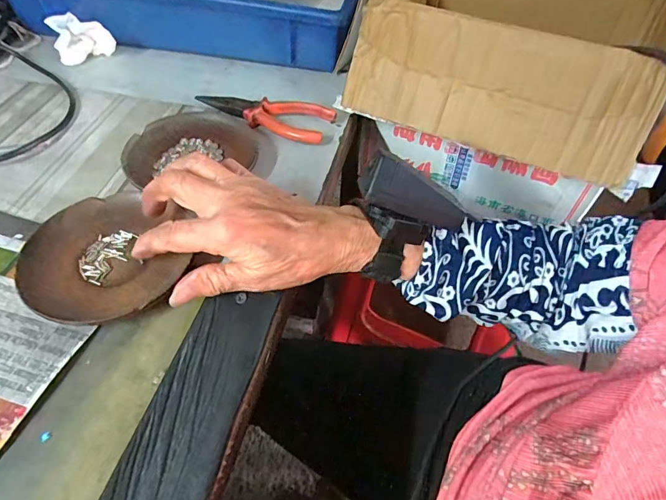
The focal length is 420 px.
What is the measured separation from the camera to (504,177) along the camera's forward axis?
0.47 metres

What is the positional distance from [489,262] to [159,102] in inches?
14.67

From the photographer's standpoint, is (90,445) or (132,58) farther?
(132,58)

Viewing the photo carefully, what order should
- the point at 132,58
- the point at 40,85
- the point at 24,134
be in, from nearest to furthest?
1. the point at 24,134
2. the point at 40,85
3. the point at 132,58

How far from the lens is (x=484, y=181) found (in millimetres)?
485

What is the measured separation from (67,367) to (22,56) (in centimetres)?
42.9

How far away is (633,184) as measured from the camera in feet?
1.20

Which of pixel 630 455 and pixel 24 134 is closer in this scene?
pixel 630 455

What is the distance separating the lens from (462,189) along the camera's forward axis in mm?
506

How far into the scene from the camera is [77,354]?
269mm

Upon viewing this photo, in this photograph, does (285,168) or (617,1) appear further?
(617,1)

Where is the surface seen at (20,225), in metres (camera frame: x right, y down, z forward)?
(-0.246, -0.020, 0.338)

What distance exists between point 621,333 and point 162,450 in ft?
0.98

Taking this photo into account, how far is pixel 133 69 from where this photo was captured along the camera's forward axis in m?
0.50

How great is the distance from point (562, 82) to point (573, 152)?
0.06 metres

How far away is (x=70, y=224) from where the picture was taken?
12.70 inches

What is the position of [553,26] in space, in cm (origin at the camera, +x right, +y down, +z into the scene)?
(29.1, -29.4, 53.7)

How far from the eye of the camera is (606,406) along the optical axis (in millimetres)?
218

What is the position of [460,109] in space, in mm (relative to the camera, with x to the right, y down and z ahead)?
(124, -136, 400)

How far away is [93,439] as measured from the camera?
243 millimetres

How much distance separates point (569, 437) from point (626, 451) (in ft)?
0.13

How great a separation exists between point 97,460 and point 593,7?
67.2 centimetres

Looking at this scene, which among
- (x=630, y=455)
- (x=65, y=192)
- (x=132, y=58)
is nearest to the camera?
(x=630, y=455)
